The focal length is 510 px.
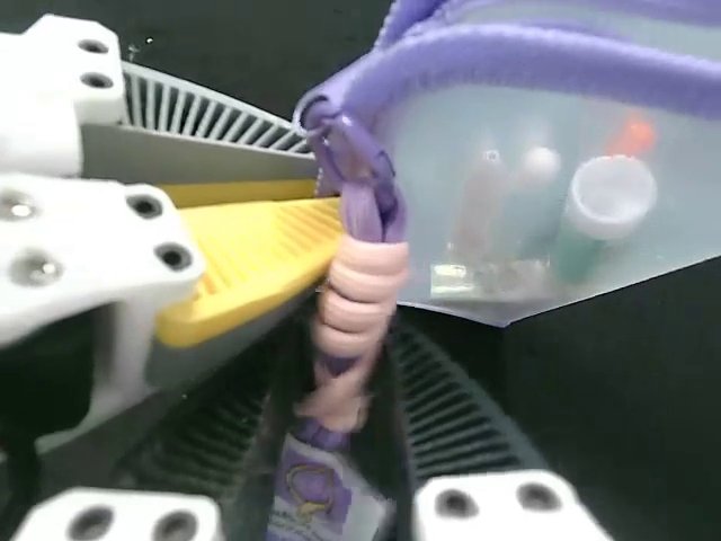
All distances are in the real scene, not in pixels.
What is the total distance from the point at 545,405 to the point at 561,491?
0.676 feet

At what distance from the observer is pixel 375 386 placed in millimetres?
119

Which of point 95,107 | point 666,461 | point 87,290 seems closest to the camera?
point 87,290

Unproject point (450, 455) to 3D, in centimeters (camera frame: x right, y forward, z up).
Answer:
(1.6, 8.8, -3.3)

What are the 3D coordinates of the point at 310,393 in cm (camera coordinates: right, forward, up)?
(-1.0, 12.0, -3.1)

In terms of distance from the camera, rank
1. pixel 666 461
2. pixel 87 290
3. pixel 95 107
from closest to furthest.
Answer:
pixel 87 290 < pixel 95 107 < pixel 666 461

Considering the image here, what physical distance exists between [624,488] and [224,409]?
236 mm

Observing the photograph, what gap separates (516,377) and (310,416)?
18.3cm

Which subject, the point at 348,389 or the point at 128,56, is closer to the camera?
the point at 348,389

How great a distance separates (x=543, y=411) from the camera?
266 millimetres

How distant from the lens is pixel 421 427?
0.094m

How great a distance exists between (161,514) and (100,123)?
7.6cm

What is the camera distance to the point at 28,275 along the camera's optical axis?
0.070m

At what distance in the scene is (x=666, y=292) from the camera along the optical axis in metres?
0.346

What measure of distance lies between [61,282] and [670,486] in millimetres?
296

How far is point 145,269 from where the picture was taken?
78 mm

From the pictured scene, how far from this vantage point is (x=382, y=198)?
101 millimetres

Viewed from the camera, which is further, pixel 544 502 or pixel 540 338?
pixel 540 338

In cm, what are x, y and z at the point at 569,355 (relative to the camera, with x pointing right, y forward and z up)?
(12.3, 29.3, -5.3)

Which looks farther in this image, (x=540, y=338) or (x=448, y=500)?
(x=540, y=338)

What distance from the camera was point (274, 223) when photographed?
0.372ft

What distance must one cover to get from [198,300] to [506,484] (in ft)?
0.189

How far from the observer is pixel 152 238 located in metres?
0.082
